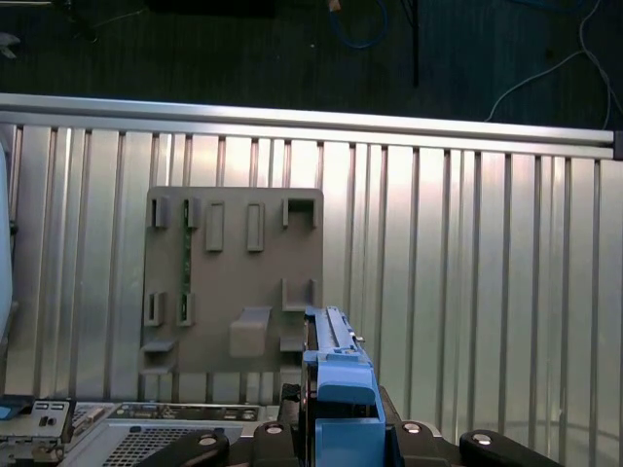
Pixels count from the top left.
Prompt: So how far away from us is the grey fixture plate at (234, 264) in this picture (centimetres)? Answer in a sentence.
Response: The camera sees the grey fixture plate at (234, 264) at a depth of 44.6 centimetres.

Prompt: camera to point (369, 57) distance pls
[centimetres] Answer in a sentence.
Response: Seen from the camera, point (369, 57) lies at a depth of 133.0 centimetres.

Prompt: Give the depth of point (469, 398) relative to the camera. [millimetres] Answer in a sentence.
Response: From the viewpoint of this photo, point (469, 398) is 473 millimetres away.

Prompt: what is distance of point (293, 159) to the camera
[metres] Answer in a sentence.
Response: Measured from the camera, point (293, 159) is 0.469 metres away.

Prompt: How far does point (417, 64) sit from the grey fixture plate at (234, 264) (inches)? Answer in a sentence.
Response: The distance from the grey fixture plate at (234, 264) to point (417, 64) is 46.4 inches.

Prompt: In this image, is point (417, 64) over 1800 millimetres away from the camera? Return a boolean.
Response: false

